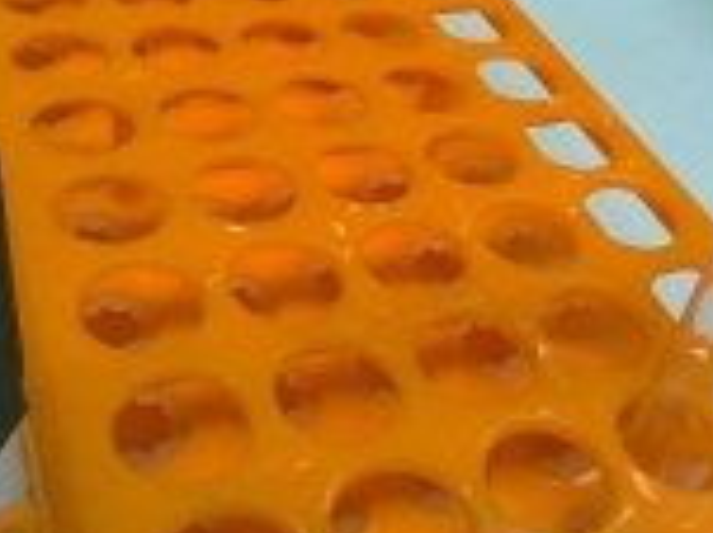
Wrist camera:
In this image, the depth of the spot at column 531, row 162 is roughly 19.5 centimetres.
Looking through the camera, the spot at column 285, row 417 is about 15.2 centimetres away.
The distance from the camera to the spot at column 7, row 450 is 19.2 centimetres.
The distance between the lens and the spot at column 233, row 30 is 21.4 centimetres.
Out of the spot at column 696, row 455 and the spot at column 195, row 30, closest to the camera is the spot at column 696, row 455.
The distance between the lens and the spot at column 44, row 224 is 16.5 centimetres.
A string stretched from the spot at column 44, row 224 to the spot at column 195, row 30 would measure 6.5 centimetres.
